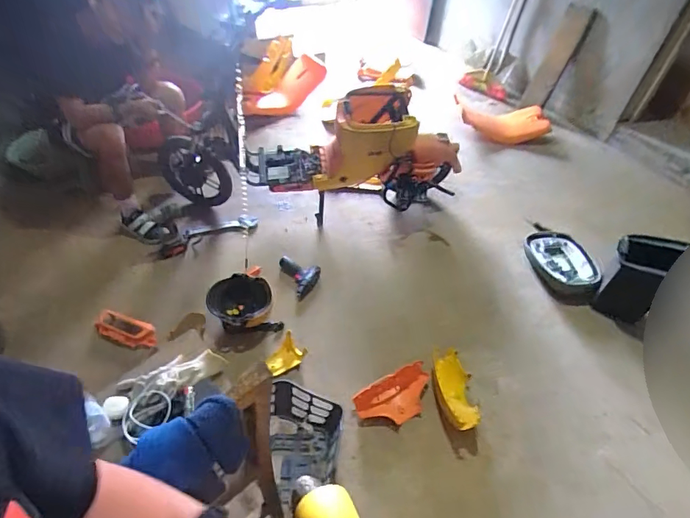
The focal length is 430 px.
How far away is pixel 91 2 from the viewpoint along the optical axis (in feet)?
6.202

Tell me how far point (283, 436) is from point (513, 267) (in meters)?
1.255

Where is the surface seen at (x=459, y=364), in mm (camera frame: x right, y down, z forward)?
(426, 393, 1594)

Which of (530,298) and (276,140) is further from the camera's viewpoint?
(276,140)

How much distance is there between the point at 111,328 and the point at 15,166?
1.246 m

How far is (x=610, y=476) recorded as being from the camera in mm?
1470

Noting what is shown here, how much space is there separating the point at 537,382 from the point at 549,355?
17.9 centimetres

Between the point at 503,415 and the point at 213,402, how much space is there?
1.255m

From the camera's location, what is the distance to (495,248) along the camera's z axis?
2.064 metres

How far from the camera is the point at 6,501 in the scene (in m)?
0.256

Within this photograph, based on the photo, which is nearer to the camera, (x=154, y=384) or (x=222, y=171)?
(x=154, y=384)

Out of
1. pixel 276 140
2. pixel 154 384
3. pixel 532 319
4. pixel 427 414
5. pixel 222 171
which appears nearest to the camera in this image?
pixel 154 384

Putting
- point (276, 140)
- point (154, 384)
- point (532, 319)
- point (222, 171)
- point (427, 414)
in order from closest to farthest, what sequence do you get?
point (154, 384)
point (427, 414)
point (532, 319)
point (222, 171)
point (276, 140)

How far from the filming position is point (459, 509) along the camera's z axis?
1368 mm

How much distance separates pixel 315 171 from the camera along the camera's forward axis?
6.739 ft

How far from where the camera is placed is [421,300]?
1755 mm

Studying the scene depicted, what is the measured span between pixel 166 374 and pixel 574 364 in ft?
5.284

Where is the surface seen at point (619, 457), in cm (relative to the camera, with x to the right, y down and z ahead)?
(98.0, 70.7, 152.5)

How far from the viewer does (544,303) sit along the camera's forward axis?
1.872 m

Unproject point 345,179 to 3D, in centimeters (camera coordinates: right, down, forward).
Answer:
(0.2, -37.8, 202.6)

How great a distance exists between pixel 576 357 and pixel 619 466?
1.498 ft

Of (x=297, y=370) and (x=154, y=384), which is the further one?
(x=297, y=370)

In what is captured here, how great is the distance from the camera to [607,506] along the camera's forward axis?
1.390 meters
